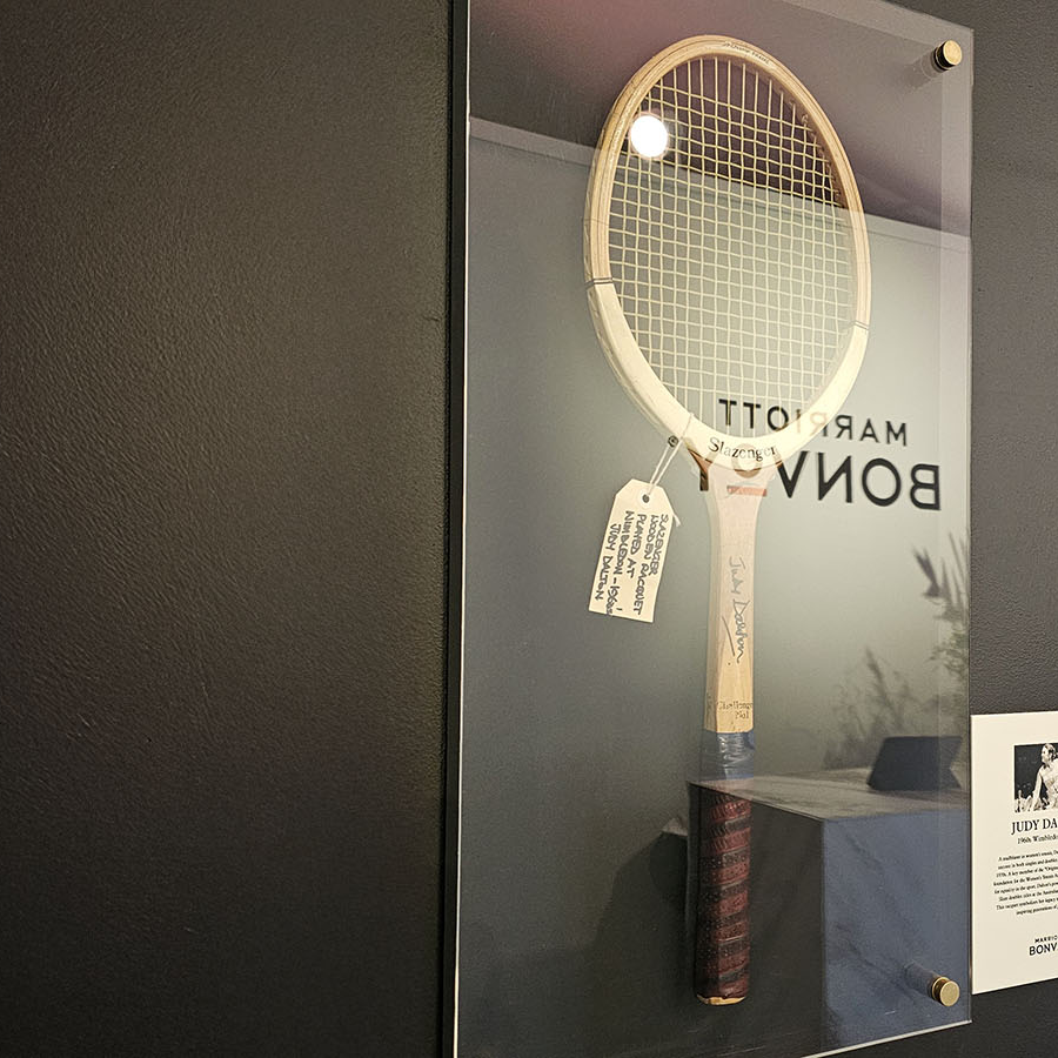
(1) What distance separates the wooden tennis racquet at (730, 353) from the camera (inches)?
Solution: It's 49.6 inches away.
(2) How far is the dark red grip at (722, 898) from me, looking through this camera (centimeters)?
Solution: That's 123.8 centimeters.
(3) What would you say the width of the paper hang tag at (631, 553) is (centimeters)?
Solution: I'd put it at 4.6 centimeters.
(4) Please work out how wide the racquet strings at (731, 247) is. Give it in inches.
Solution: Just about 6.9 inches.
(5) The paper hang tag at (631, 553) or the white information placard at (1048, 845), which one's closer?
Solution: Looks like the paper hang tag.
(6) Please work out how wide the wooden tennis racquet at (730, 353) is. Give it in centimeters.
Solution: My estimate is 18.3 centimeters.
